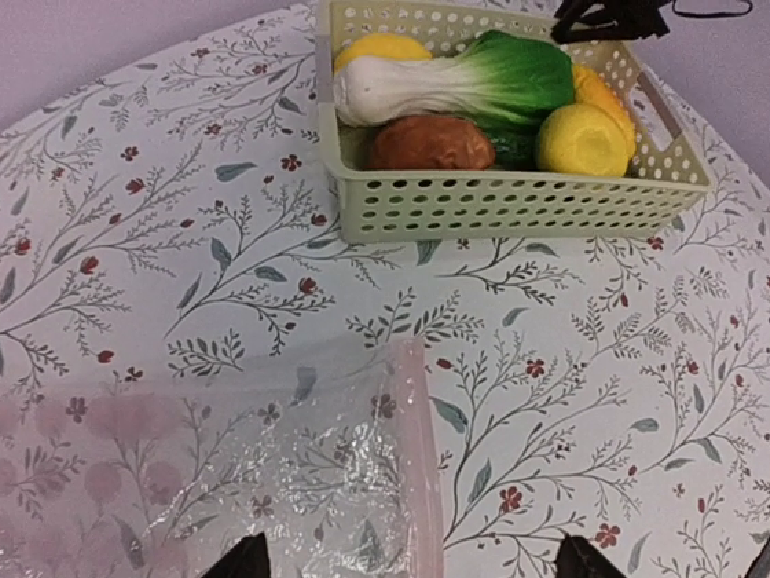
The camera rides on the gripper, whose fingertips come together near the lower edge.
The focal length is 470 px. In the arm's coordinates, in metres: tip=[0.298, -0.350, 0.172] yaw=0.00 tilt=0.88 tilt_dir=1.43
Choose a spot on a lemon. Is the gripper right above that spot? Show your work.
Lemon: pixel (579, 141)
Spot straight below the gripper: (361, 538)
Gap right in the image ≈ 0.141 m
Gap up in the image ≈ 0.260 m
Image right, in the arm's axes = (cos(yaw), sin(yaw)) = (cos(0.00), sin(0.00)) = (1.000, 0.000)
Image up, in the arm's axes = (-sin(yaw), cos(yaw)) = (0.000, 1.000)
Move = gap right · image right + gap up · image up = 0.141 · (1.000, 0.000) + 0.260 · (0.000, 1.000) = (0.141, 0.260) m
New position = tip + move = (0.298, -0.350) + (0.141, 0.260) = (0.439, -0.090) m
Length of the move = √(0.141² + 0.260²) = 0.296 m
Lined up (within 0.02 m)? 0.296 ≥ 0.02, so no
